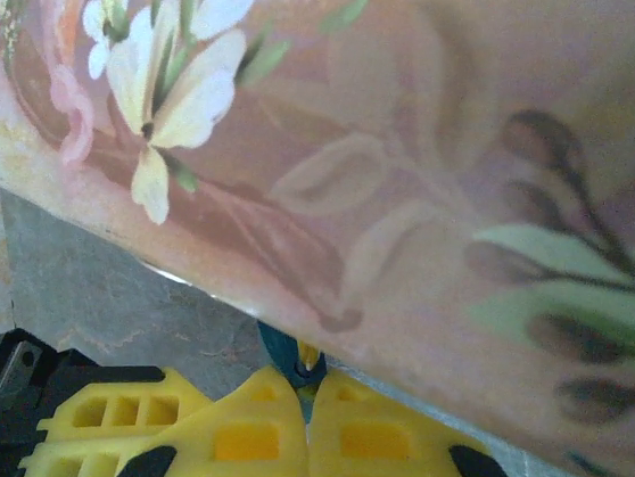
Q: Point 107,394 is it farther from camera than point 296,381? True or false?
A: true
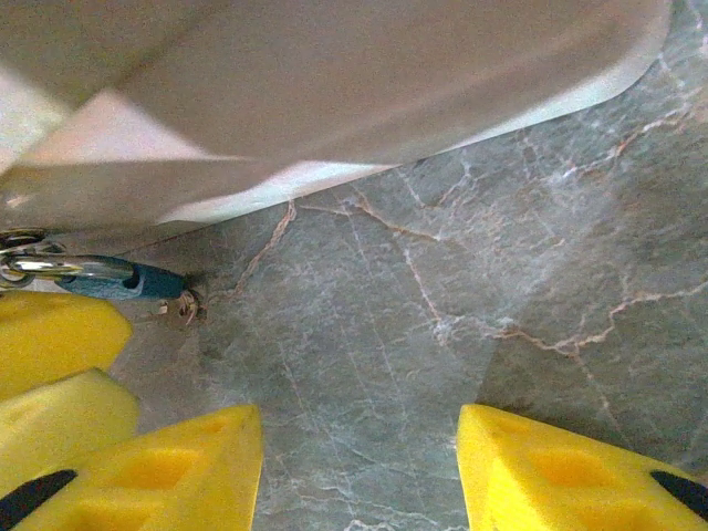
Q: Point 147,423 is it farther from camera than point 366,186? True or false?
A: true
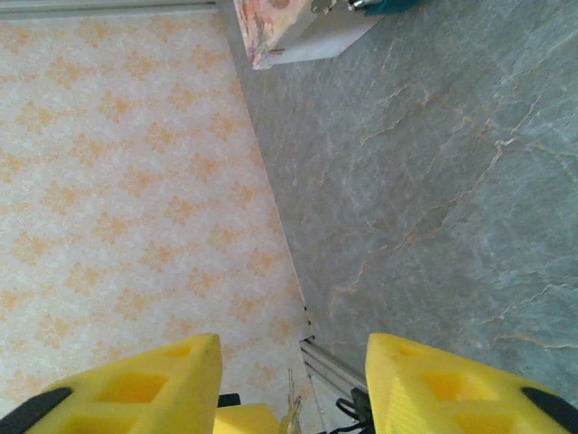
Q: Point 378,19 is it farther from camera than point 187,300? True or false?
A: false
